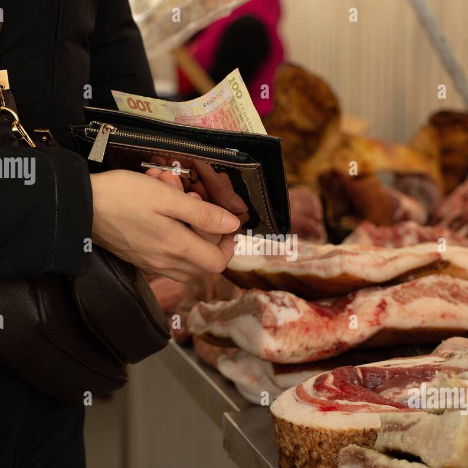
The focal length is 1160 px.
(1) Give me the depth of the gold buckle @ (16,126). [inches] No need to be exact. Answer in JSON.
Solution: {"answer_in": 39}
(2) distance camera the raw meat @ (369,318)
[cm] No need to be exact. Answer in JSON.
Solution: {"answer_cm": 112}
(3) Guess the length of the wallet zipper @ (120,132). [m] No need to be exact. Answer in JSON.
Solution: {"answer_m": 0.13}
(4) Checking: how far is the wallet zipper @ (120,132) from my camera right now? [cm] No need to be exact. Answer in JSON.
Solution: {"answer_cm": 99}
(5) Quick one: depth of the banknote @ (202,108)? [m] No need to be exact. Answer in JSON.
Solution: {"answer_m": 1.01}
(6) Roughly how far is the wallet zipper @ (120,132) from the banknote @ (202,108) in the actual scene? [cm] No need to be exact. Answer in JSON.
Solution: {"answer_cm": 7}
